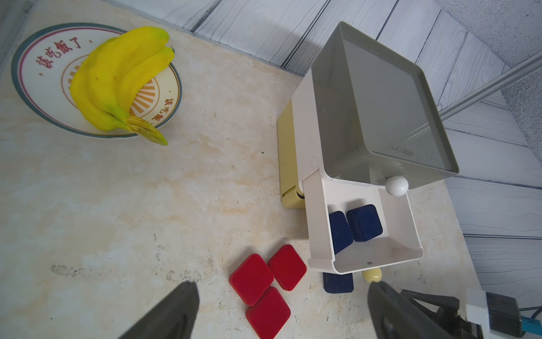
Quick check: fingertips to the white knob at pixel column 396, row 182, along the approach axis, how far? In centimeters, please. Number only.
Answer:
16.8
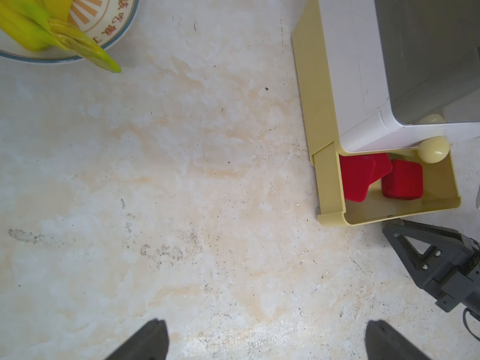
Quick check: fingertips to the yellow knob at pixel column 433, row 150, along the approach axis, how far? In centimeters, please. Number only.
Answer:
16.9
